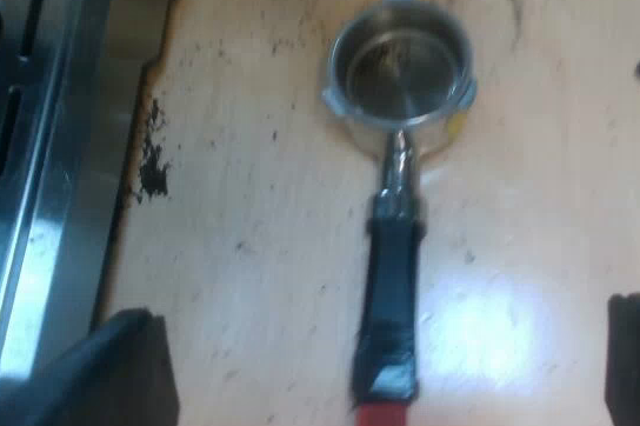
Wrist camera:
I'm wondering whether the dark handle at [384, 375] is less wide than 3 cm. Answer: Yes
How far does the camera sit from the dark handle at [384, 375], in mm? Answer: It's roughly 273 mm from the lens.
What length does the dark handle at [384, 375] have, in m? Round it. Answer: 0.07 m, roughly.
